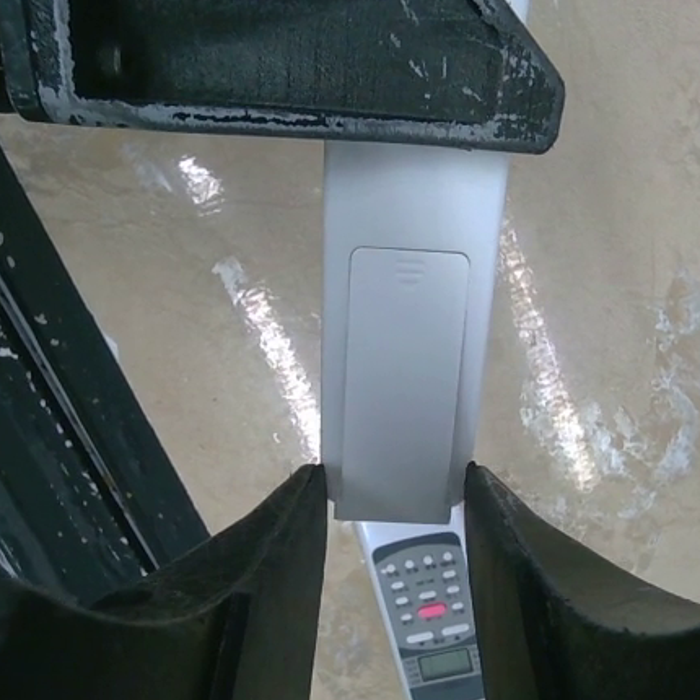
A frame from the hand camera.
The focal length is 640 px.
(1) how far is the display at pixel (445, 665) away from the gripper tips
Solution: roughly 22.6cm
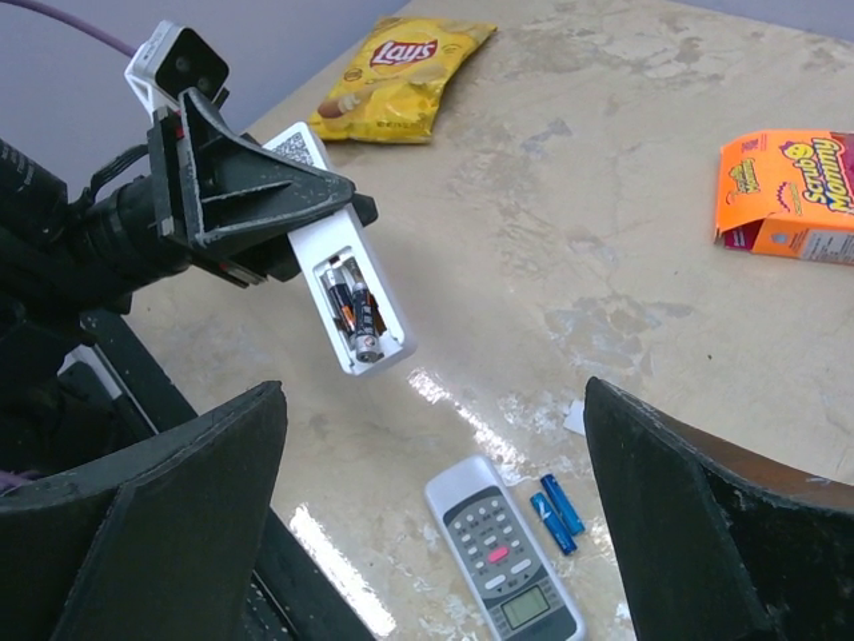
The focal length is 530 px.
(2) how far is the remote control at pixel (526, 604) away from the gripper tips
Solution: roughly 23.8cm
